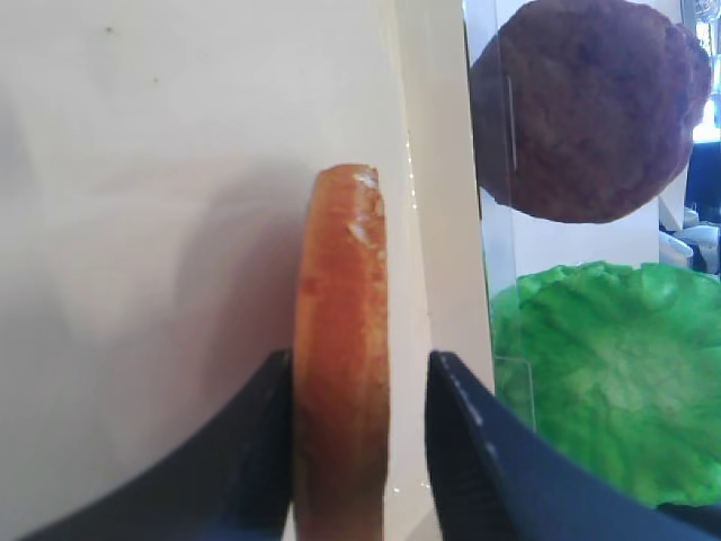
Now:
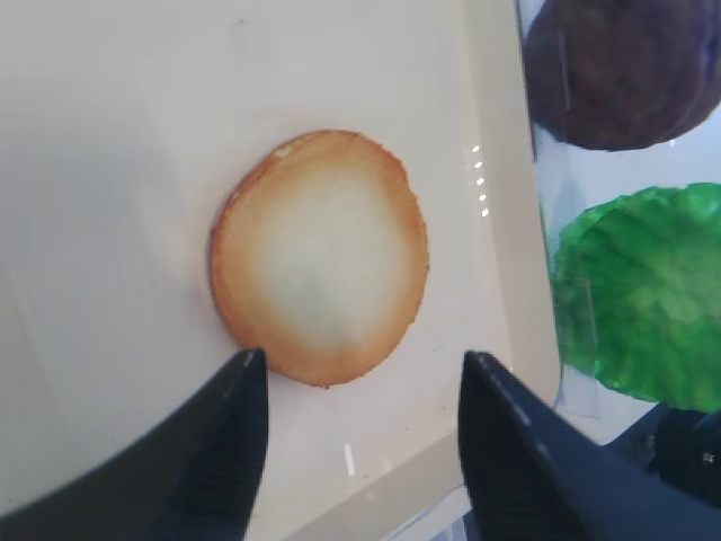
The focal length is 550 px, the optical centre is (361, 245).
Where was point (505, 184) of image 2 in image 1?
[443, 256]
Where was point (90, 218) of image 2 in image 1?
out of view
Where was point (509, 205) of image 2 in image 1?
[448, 282]
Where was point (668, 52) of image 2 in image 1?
[645, 121]
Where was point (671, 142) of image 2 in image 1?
hidden
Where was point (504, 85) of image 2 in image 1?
[448, 140]
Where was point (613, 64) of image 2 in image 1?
[575, 127]
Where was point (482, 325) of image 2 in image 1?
[413, 424]
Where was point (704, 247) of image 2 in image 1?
[654, 332]
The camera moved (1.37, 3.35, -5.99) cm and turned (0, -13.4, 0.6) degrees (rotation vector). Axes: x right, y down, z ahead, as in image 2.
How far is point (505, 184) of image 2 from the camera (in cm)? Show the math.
Same point in image 1: (443, 256)
Lens distortion: small
Without the rotation = (443, 256) rotated by (0, 13.4, -0.6) degrees = (582, 255)
Disparity in x = 582 - 505 = 77 px
Pixels from centre = 582 - 361 = 221 px
Depth = (focal length * move right - pixels from centre * move ahead) / disparity = (550 * 1.37 - 221 * (-5.99)) / 77 = (753.5 - (-1323.79)) / 77 = 2077.29 / 77 = 27.0 cm
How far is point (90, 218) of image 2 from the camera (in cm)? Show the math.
Same point in image 1: out of view, so can't triangulate
Estimated depth ~ 17.2 cm
